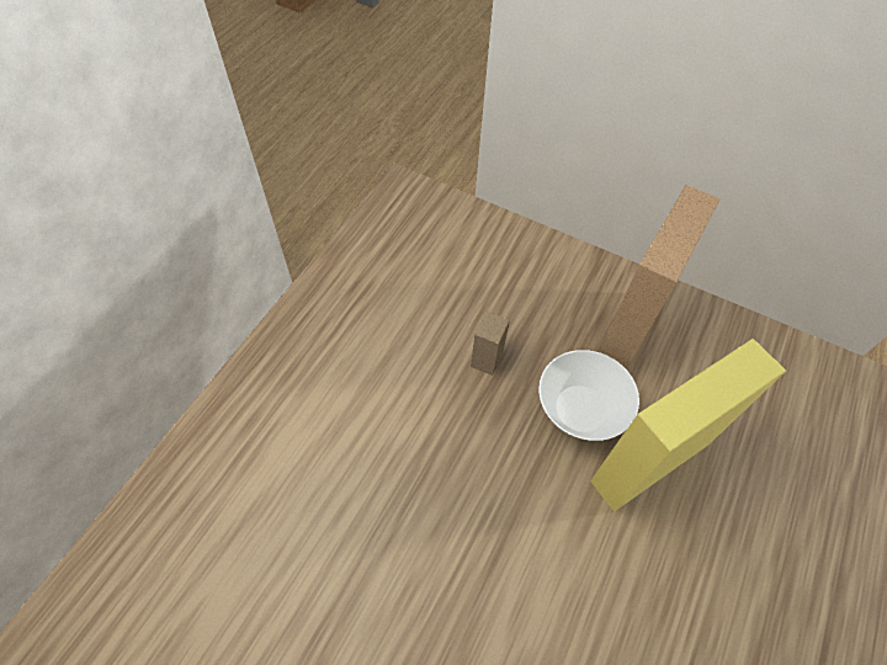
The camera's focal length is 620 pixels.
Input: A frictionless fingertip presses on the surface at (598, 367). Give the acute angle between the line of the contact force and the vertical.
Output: Approx. 59°.
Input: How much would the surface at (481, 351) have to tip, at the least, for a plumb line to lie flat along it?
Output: Approx. 0°.
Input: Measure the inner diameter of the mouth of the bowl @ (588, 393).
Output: Approx. 9.3 cm.
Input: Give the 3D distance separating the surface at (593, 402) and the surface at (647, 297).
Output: Approx. 13.9 cm.
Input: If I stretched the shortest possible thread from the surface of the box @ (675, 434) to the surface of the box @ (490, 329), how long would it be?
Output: Approx. 14.3 cm.
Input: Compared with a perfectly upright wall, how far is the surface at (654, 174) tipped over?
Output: Approx. 0°.
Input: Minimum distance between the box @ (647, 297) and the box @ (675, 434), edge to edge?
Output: Approx. 6.8 cm.
